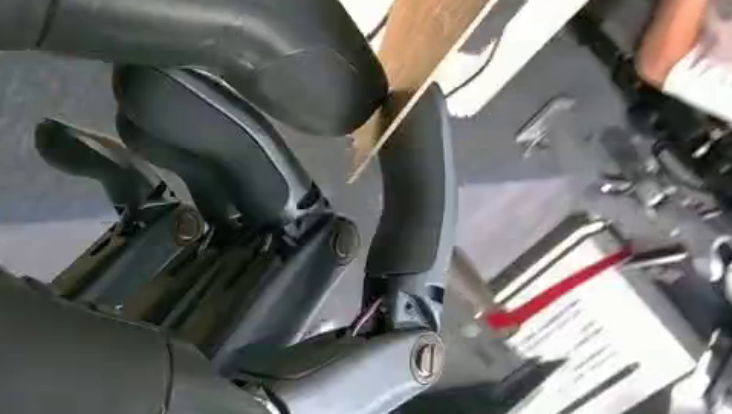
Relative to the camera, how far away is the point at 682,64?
94.3 centimetres

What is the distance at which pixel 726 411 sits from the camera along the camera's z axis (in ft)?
15.779

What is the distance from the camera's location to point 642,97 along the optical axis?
6.676ft

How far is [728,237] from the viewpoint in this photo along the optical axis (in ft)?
6.139

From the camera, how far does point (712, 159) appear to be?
195.9 centimetres

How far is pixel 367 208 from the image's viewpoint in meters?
1.612

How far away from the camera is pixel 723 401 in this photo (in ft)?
15.875
